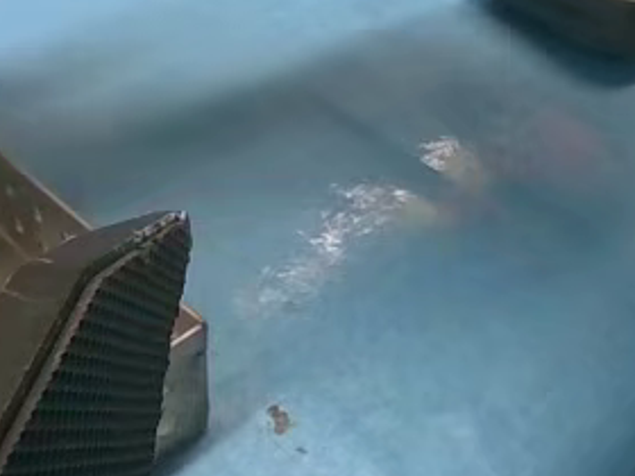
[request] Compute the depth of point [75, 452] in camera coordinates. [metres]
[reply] 0.076 metres
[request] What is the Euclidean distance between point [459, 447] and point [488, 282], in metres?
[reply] 0.062 metres
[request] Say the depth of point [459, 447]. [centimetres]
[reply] 24.1 centimetres
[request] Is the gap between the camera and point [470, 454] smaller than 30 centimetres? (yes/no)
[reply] Yes
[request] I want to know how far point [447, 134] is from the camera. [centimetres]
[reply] 33.8 centimetres
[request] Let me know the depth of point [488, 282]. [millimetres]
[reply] 284 millimetres
